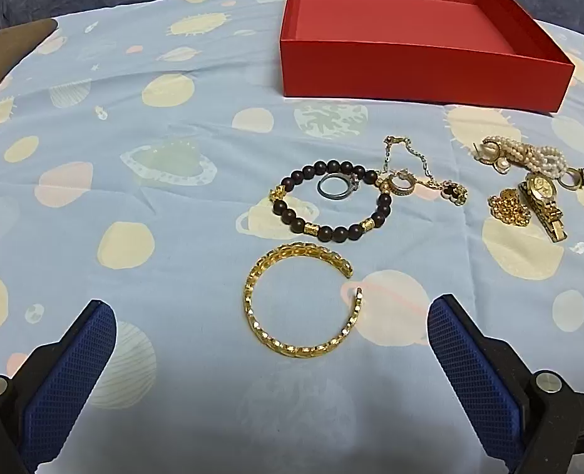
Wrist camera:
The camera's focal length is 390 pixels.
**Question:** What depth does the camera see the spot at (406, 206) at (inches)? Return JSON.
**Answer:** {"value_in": 8.7}

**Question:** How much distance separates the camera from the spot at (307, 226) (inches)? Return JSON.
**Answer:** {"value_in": 8.2}

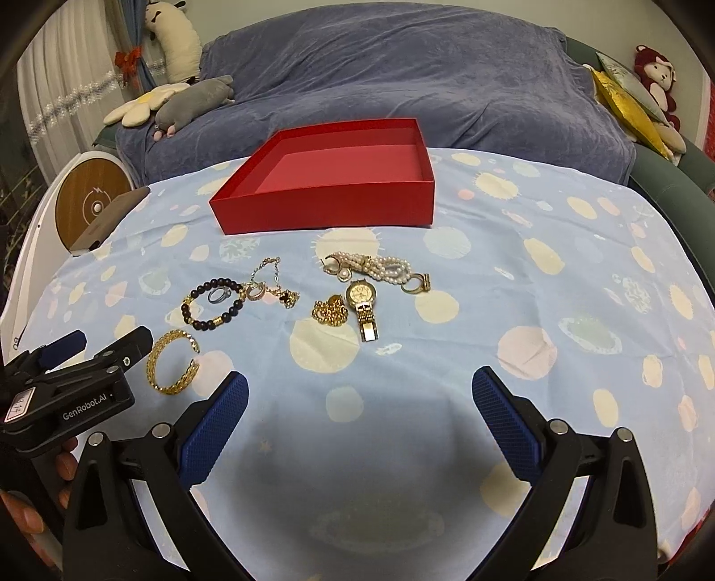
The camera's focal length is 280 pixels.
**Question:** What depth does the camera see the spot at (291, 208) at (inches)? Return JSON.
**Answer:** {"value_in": 10.4}

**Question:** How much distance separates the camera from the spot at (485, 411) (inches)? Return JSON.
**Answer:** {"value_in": 3.8}

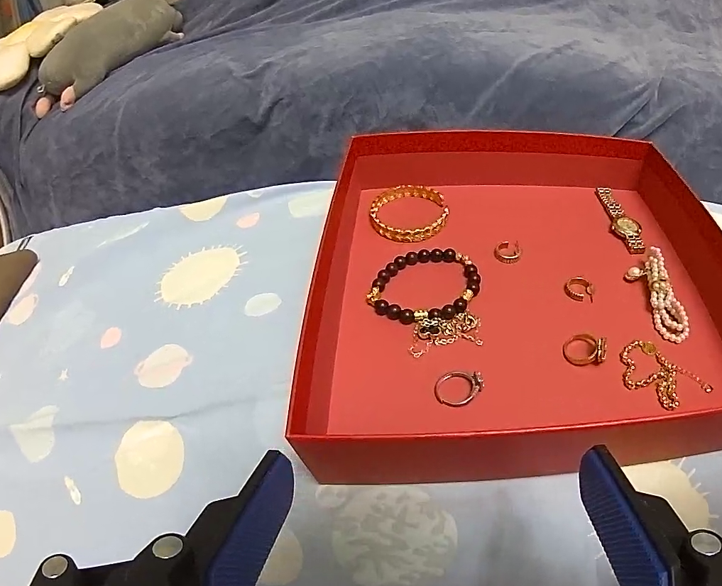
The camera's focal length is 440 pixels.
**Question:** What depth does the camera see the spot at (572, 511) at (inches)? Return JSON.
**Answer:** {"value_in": 6.2}

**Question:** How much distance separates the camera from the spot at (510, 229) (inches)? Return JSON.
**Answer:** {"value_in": 11.6}

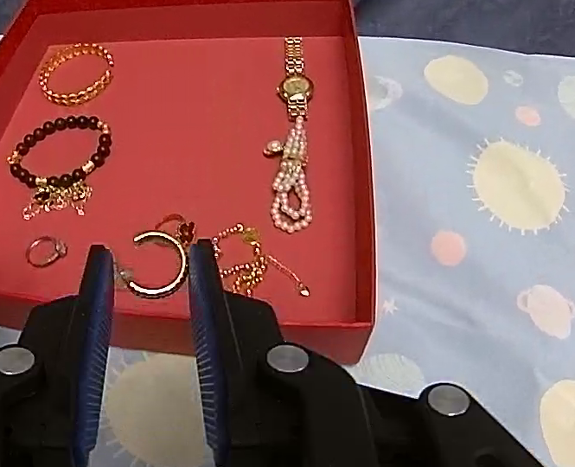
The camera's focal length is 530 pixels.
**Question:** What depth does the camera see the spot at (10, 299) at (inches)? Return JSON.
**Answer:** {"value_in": 8.4}

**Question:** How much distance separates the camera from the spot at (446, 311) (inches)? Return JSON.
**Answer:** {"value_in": 10.3}

